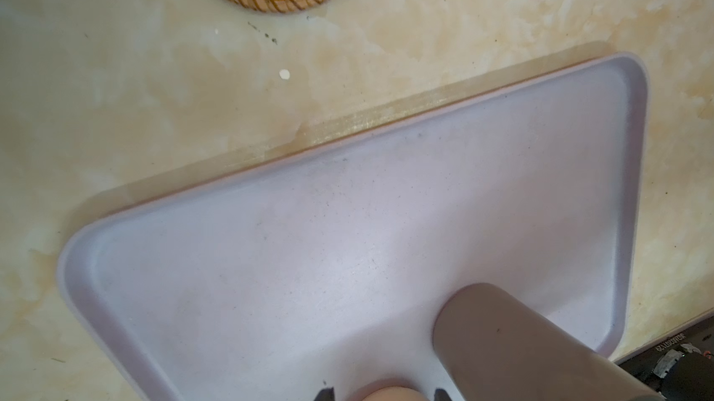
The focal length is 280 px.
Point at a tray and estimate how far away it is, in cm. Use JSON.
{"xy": [267, 287], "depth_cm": 17.9}
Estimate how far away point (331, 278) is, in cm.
19.0
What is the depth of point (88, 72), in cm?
12.9
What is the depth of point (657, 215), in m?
0.27
